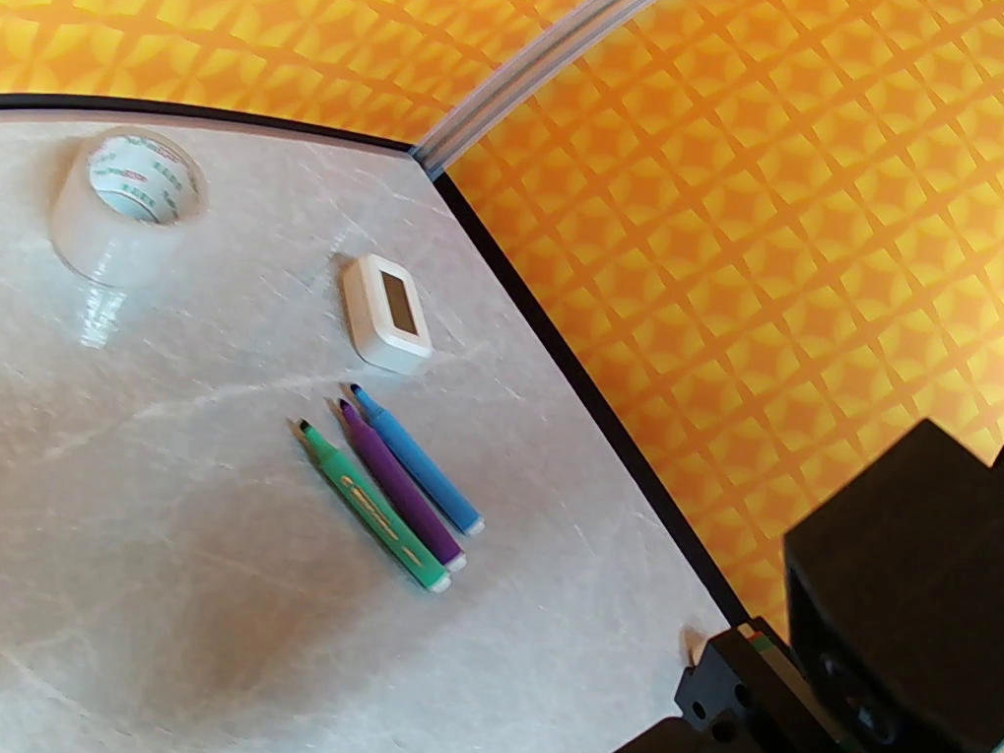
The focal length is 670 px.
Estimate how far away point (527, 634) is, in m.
0.417
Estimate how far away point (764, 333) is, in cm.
68.3
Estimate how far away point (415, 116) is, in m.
0.647
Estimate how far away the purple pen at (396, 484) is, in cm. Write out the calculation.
Physical span: about 11.9 cm
Endpoints: (340, 406), (457, 569)
Span in pixels = sqrt((457 - 340)^2 + (569 - 406)^2) = 201 px
Distance = focal length * physical span / span in pixels = 670 * 11.9 / 201 = 39.7 cm
